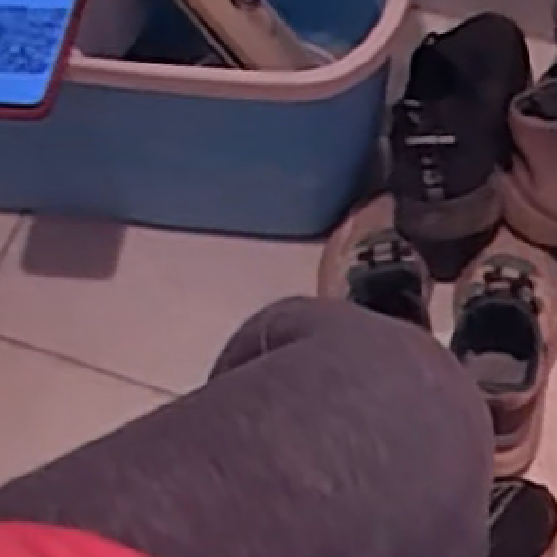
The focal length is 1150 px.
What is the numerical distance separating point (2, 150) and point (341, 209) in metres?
0.29

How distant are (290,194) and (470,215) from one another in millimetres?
148

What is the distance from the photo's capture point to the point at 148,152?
36.23 inches

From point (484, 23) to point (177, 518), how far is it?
808mm

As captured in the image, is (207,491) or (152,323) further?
(152,323)

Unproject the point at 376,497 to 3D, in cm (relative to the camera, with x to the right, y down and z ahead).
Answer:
(3.4, 7.6, 39.9)

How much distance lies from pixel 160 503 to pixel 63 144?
573 mm

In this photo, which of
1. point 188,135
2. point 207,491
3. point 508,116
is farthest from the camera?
point 508,116

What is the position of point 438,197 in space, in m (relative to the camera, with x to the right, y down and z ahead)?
(0.127, -0.064, 0.911)

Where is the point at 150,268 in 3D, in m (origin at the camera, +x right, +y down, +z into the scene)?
(-0.115, -0.009, 1.047)

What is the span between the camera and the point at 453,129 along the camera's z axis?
0.89m

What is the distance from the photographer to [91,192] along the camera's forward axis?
1.02 m

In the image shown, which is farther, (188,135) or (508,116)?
(508,116)

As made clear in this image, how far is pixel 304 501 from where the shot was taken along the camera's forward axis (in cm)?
40.2

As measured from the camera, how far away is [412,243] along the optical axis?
0.95 m

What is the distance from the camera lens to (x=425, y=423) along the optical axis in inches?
16.18

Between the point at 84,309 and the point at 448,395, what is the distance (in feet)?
2.16

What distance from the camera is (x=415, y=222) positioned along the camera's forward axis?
0.93 m

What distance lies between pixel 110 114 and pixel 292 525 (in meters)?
0.53

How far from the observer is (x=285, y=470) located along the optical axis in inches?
15.83

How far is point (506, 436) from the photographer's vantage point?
89.2cm

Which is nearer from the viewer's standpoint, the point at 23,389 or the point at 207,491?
the point at 207,491

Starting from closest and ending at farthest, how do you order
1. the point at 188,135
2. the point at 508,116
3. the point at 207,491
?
the point at 207,491
the point at 188,135
the point at 508,116
